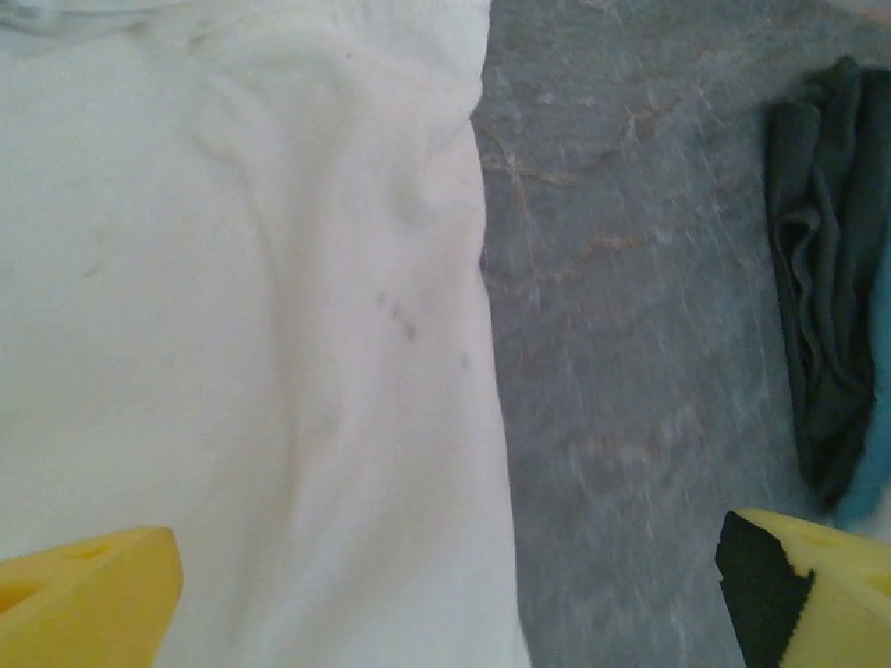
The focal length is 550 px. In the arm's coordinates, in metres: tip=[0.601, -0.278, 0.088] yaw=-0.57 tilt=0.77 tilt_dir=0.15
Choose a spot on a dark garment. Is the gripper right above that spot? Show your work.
Dark garment: at (822, 306)
Spot straight below the gripper: (306, 472)
Gap right in the picture ≈ 0.259 m
Gap up in the picture ≈ 0.051 m
Picture right, in the arm's axes = (cos(yaw), sin(yaw)) = (cos(-0.57), sin(-0.57)) = (0.842, -0.540)
Picture up, in the arm's axes = (-sin(yaw), cos(yaw)) = (0.540, 0.842)
Move = gap right * picture right + gap up * picture up = 0.259 * (0.842, -0.540) + 0.051 * (0.540, 0.842) = (0.246, -0.097) m
Target = tip + move = (0.601, -0.278) + (0.246, -0.097) = (0.847, -0.375) m
Distance to move = sqrt(0.246^2 + (-0.097)^2) = 0.264 m
Lined up (within 0.02 m)? 0.264 >= 0.02, so no
